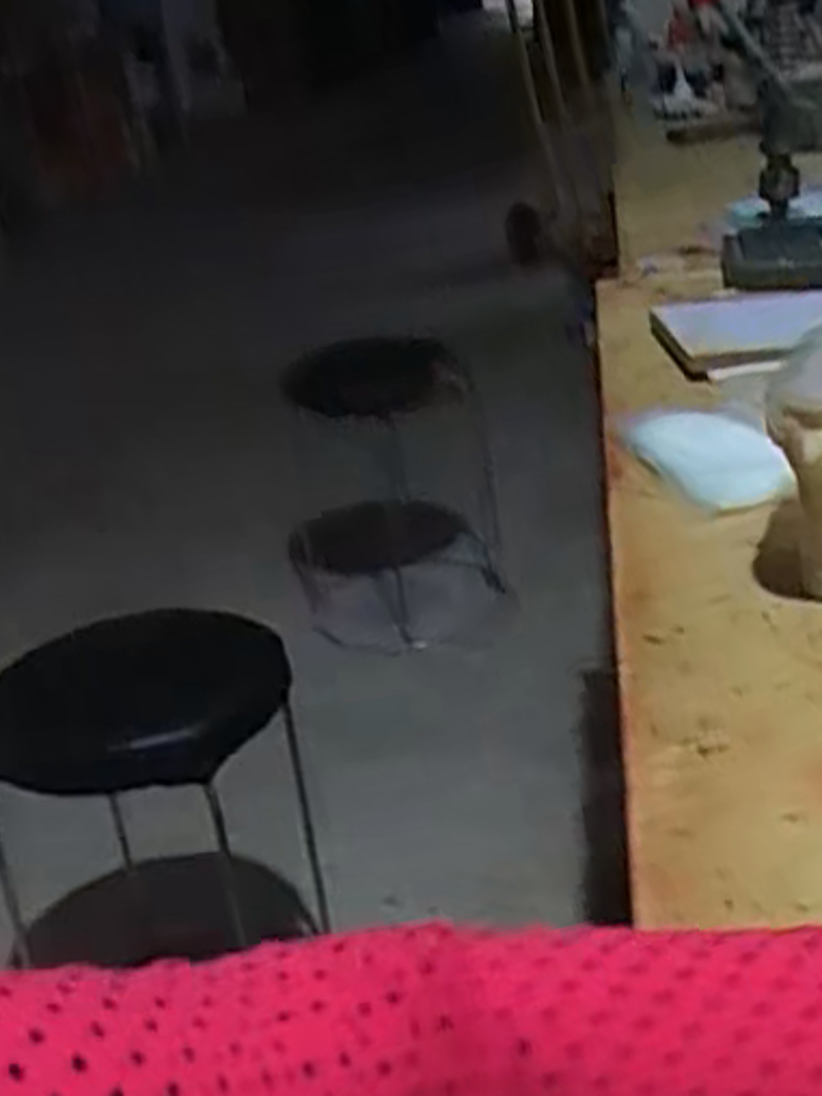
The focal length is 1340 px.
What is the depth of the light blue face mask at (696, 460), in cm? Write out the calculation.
Edges: (651, 410), (772, 502)
Real size ≈ 10.8 cm
Size in pixels = sqrt((772 - 651)^2 + (502 - 410)^2) = 152 px
Distance from the camera = focal length * real size / size in pixels = 1340 * 10.8 / 152 = 95.2 cm
